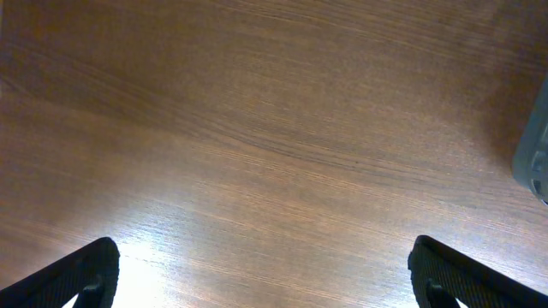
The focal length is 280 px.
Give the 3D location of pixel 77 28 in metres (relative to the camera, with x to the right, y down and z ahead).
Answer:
(-0.268, -0.171, 0.373)

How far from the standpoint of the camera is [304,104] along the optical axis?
35.4cm

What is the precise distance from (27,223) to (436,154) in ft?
1.938

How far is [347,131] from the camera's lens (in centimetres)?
35.2

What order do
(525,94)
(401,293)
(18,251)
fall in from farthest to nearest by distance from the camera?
(18,251)
(401,293)
(525,94)

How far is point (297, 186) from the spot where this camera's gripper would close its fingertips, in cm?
27.4

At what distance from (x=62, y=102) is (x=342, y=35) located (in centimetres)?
39.2

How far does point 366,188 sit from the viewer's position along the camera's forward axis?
35.8 centimetres

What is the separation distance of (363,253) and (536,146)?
0.231 metres

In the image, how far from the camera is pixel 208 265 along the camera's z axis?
0.395 m

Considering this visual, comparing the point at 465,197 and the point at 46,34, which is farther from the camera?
the point at 46,34

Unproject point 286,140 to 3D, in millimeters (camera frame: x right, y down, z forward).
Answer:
(15, -18, 362)

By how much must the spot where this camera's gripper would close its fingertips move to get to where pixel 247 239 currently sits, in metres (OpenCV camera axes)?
(-0.038, 0.083, 0.289)

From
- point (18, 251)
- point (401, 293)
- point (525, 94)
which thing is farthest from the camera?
point (18, 251)

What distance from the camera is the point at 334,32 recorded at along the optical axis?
33.9 centimetres

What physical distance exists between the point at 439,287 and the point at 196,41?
1.201 ft

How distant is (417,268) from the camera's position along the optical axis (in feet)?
0.303

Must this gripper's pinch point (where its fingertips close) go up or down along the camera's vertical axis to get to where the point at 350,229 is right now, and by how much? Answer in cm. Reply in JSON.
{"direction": "down", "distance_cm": 6.5}

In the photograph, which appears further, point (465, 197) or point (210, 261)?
point (210, 261)

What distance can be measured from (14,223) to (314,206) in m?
0.454

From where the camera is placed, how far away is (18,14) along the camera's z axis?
0.380 metres

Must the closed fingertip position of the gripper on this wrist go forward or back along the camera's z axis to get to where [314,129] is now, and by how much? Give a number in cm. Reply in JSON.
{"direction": "forward", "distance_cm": 26.1}

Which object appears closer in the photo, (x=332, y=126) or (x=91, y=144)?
(x=332, y=126)

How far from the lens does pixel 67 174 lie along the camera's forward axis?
15.80 inches

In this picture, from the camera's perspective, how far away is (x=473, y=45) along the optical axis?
1.064ft

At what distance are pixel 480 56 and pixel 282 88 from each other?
0.237 metres

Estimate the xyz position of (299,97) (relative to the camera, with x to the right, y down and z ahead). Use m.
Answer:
(0.031, -0.073, 0.353)
